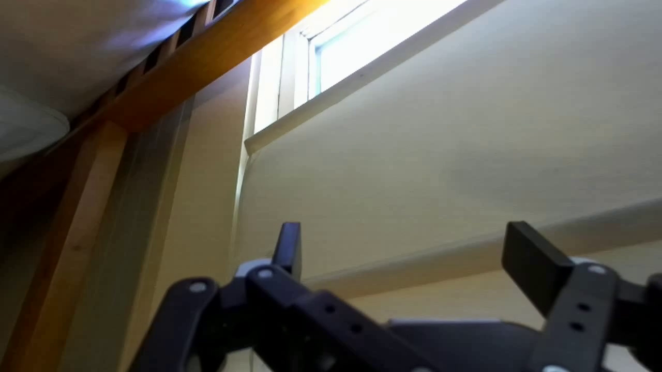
- pixel (374, 334) range from camera: 3.3 in
- range to pixel (578, 301): 3.7 in
- camera-to-pixel (184, 324) distance: 3.6 in
- less depth (pixel (211, 254) vs pixel (216, 114)): pixel (211, 254)
- distance camera to pixel (272, 98): 25.9 in
